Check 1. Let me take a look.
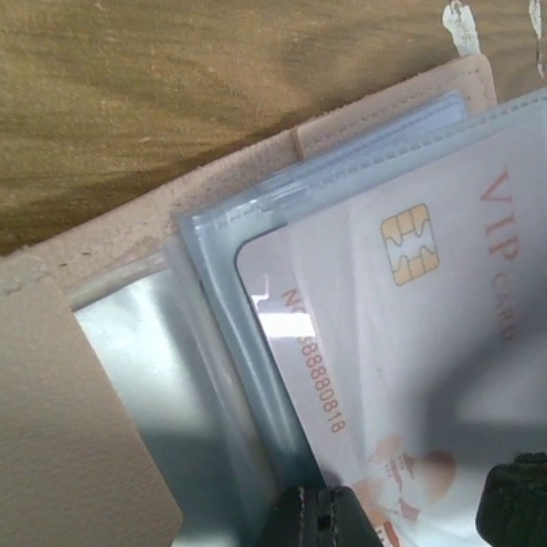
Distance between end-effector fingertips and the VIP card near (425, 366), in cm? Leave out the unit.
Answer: 3.4
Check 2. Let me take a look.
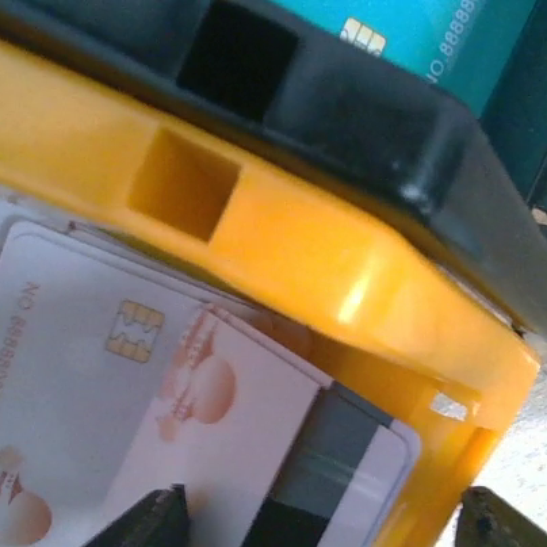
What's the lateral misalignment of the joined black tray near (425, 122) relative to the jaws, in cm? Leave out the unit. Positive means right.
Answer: 0.7
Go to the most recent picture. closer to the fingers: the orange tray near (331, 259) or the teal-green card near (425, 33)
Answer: orange tray
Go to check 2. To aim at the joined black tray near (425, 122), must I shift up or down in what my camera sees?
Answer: up
